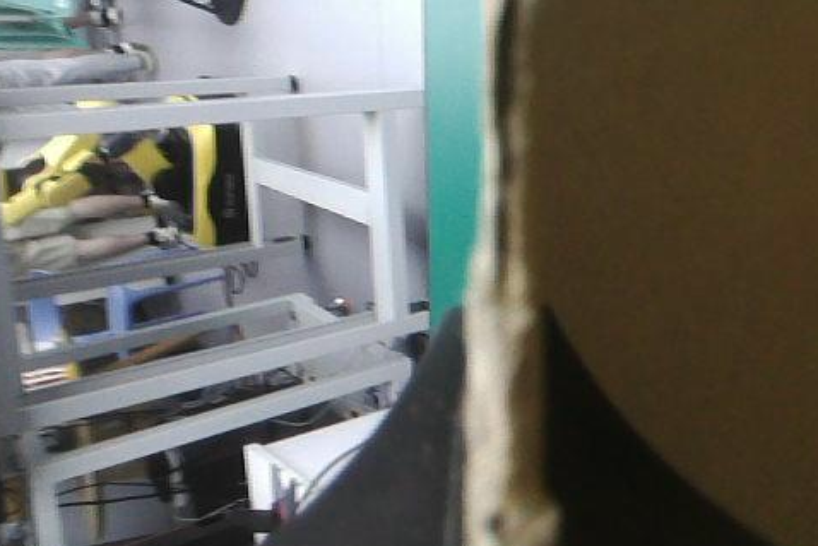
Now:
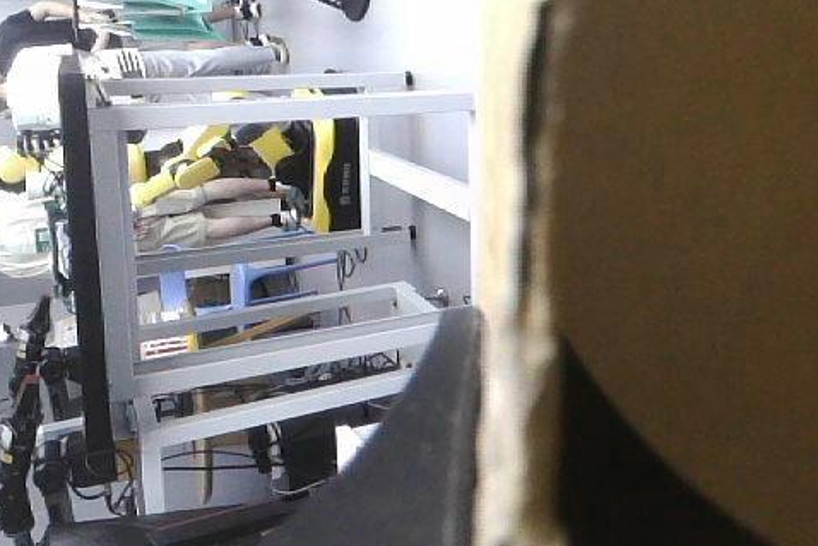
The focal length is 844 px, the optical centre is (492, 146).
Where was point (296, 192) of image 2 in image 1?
[175, 207]
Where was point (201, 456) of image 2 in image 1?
[92, 490]
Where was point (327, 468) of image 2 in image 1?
[233, 491]
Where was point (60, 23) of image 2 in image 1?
out of view
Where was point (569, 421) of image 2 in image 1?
on the gripper
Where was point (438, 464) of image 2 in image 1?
on the gripper
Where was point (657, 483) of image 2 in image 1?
on the gripper
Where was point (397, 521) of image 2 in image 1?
on the gripper
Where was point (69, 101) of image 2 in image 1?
out of view
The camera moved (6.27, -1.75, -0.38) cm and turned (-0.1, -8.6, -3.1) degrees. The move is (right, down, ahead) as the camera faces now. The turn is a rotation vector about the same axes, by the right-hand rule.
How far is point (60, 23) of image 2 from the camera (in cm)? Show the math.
In image 1: out of view, so can't triangulate
Estimated depth: about 367.0 cm
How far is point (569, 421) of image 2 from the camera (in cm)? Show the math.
In image 1: it moves with the camera, so can't triangulate
Estimated depth: about 8.5 cm
